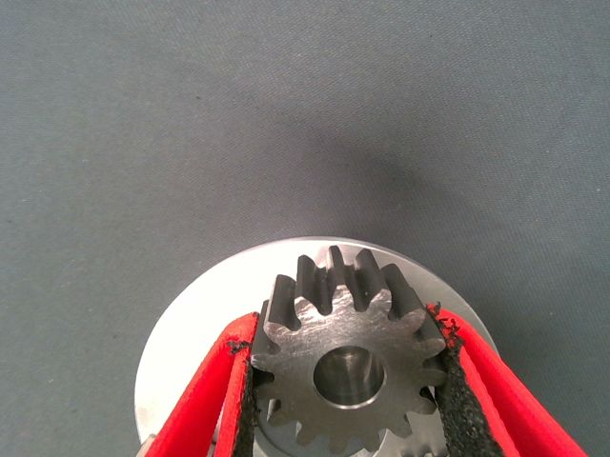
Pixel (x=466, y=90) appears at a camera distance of 0.117 m.
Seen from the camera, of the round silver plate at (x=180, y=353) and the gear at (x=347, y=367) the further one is the round silver plate.
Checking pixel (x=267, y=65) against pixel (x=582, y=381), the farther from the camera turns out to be pixel (x=582, y=381).
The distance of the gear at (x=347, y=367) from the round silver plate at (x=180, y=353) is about 0.075 m.
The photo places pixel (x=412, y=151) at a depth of 0.122 m.
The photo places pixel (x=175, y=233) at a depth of 0.128 m.
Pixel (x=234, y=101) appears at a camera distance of 0.119 m.
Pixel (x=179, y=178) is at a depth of 0.124 m.
